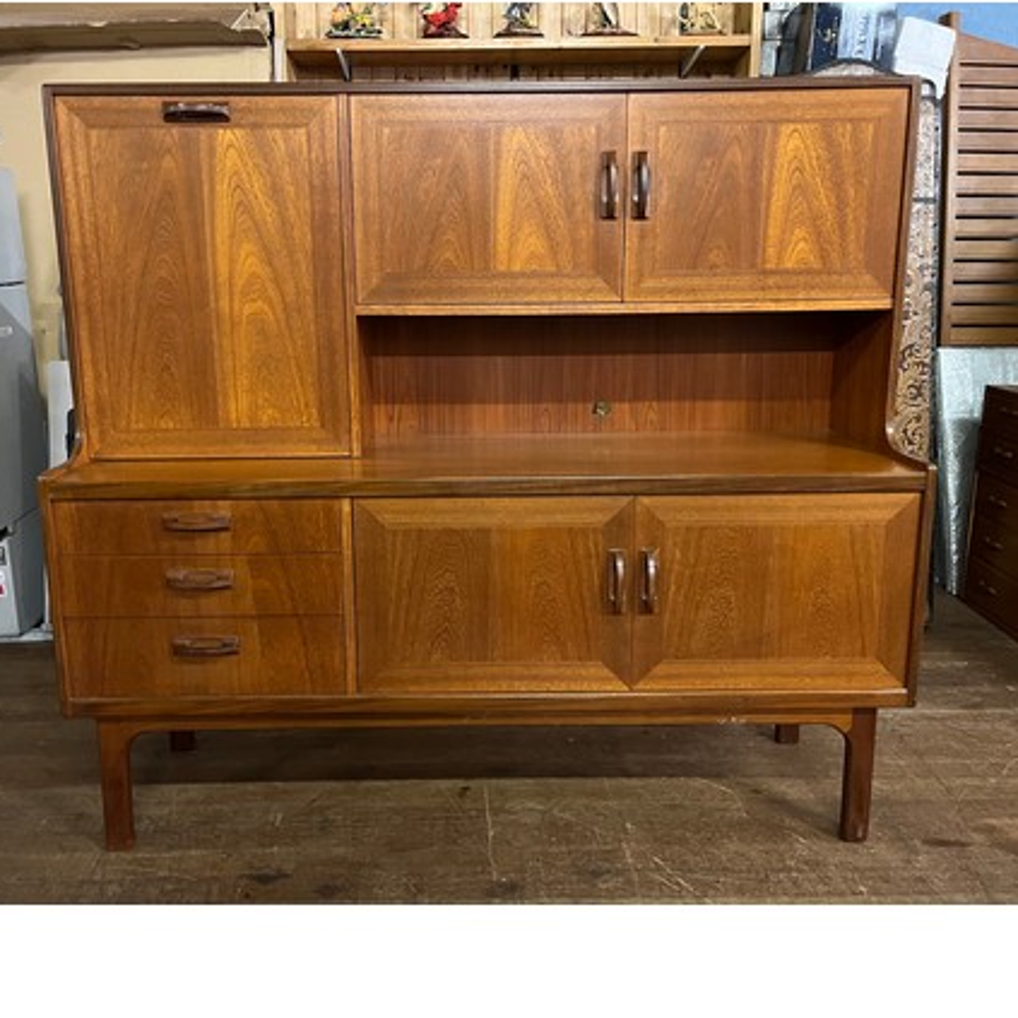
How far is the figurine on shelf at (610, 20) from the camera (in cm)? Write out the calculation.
Opposite edges: (580, 33), (637, 33)
Real size ≈ 20.4 cm
Size in pixels = 637 - 580 = 57 px
Focal length ≈ 910 px
Distance = focal length × real size / size in pixels = 910 × 20.4 / 57 = 325.7 cm
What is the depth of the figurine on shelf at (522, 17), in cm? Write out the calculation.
Opposite edges: (495, 34), (543, 34)
Real size ≈ 17.3 cm
Size in pixels = 543 - 495 = 48 px
Distance = focal length × real size / size in pixels = 910 × 17.3 / 48 = 328.0 cm
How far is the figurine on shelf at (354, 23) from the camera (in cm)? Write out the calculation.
Opposite edges: (327, 28), (384, 27)
Real size ≈ 20.8 cm
Size in pixels = √((384 - 327)² + (28 - 27)²) = 57 px
Distance = focal length × real size / size in pixels = 910 × 20.8 / 57 = 332.1 cm
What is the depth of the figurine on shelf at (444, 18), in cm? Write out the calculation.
Opposite edges: (420, 33), (467, 34)
Real size ≈ 16.7 cm
Size in pixels = √((467 - 420)² + (34 - 33)²) = 47 px
Distance = focal length × real size / size in pixels = 910 × 16.7 / 47 = 323.3 cm
